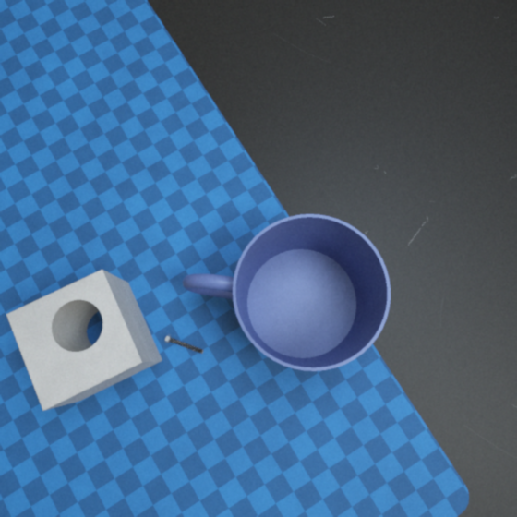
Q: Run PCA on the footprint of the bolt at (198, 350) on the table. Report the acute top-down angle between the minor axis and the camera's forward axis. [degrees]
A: 20 degrees.
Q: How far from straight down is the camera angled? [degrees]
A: 11 degrees.
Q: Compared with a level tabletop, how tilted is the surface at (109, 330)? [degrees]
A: 0 degrees.
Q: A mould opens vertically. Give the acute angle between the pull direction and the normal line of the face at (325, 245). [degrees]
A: 84 degrees.
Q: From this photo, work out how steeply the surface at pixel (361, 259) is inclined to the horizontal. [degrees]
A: 87 degrees.
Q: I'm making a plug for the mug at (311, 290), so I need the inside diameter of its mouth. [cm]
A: 9.4 centimetres.
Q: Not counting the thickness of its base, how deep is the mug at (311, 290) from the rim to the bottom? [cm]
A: 7.7 centimetres.
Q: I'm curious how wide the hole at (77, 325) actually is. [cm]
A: 3.4 centimetres.
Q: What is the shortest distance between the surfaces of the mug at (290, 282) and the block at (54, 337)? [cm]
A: 4.3 centimetres.
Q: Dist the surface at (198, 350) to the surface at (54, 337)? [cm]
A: 10.5 centimetres.
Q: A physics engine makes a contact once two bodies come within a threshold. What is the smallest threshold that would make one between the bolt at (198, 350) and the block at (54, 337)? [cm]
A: 0.8 centimetres.
